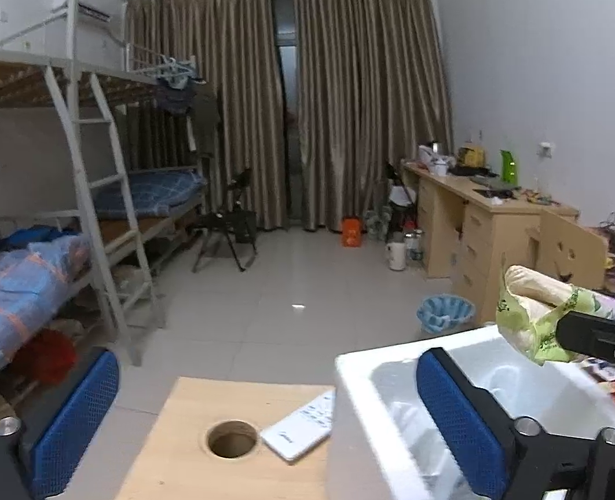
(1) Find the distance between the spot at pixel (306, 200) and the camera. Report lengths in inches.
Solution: about 136.4 inches
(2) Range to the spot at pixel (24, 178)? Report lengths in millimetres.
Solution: about 1893 millimetres
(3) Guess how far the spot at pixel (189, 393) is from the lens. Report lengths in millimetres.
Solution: about 410 millimetres
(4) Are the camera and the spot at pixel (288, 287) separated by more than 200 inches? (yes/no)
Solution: no
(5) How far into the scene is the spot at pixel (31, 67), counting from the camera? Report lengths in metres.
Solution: about 1.011 metres
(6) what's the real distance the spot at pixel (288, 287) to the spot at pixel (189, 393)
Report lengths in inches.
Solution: about 77.3 inches
